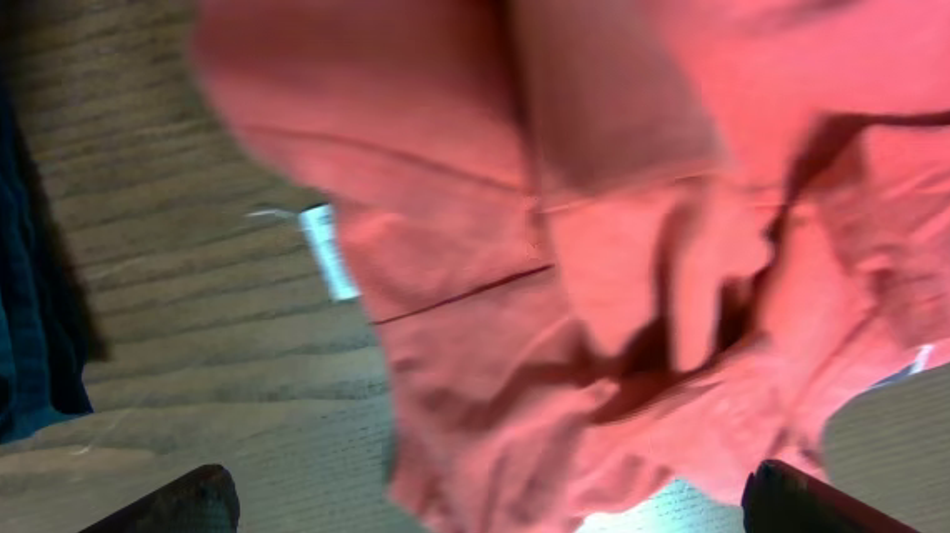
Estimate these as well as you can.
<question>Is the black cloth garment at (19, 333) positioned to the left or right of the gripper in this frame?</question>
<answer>left</answer>
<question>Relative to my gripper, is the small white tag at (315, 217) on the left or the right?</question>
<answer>left</answer>
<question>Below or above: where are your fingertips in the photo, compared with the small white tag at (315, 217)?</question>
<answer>below</answer>
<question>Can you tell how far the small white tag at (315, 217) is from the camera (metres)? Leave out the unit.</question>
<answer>0.178</answer>
